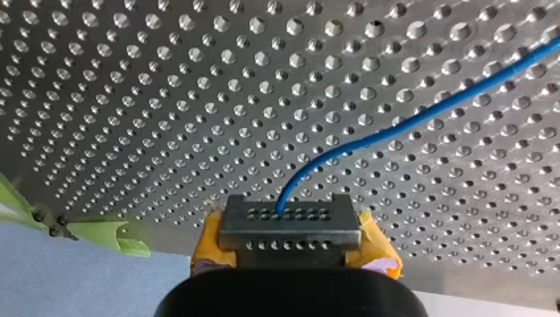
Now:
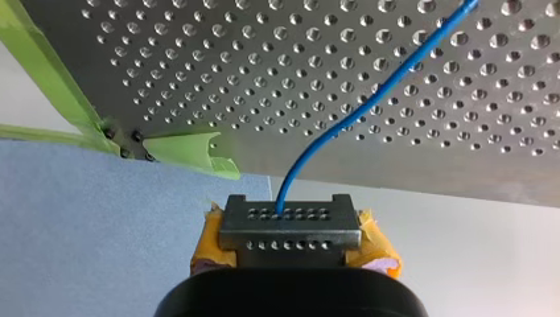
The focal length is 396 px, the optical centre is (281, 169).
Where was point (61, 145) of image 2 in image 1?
[2, 222]
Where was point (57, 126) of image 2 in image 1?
out of view
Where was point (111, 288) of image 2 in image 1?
out of view
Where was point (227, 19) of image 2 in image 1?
[116, 149]
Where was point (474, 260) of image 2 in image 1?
out of view
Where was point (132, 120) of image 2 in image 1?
[58, 208]
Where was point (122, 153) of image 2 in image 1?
[50, 233]
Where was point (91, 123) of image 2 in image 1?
[23, 209]
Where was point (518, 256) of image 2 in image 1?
out of view
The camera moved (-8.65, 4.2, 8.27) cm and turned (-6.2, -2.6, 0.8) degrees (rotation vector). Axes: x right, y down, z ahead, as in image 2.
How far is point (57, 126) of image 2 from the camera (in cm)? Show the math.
Match in image 1: out of view, so can't triangulate
Depth ≈ 40.6 cm
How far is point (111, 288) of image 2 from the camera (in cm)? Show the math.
Match in image 1: out of view, so can't triangulate
Depth ≈ 62.8 cm
